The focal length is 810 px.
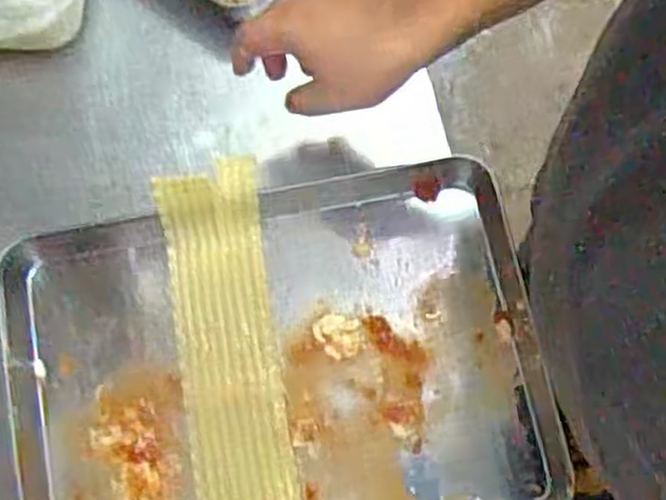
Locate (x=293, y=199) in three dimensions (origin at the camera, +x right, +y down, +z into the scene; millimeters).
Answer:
(-32, -41, 688)

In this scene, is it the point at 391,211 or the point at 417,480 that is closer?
the point at 417,480

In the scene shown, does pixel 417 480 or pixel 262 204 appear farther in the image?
pixel 262 204

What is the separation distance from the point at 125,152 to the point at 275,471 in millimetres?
322

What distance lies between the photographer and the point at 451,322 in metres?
0.653

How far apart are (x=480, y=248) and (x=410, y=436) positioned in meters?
0.163

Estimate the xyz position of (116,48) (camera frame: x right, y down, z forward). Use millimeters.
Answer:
(-186, -175, 754)

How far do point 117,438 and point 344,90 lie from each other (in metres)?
0.312

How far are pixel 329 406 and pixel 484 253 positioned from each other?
6.97 inches

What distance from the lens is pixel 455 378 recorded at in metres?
0.640

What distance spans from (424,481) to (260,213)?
0.256m

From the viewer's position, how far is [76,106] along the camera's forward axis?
77.8 centimetres

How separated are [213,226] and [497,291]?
0.776ft

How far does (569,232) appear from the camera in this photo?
0.401 meters

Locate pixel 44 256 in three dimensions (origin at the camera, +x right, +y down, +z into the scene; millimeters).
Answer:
(-225, 6, 676)

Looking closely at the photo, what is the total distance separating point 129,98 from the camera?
2.491ft

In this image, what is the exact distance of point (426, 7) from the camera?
0.536m

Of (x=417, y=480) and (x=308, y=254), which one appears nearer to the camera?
(x=417, y=480)

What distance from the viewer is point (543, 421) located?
617 millimetres

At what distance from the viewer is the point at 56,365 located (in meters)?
0.661

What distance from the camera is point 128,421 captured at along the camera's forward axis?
0.642 meters
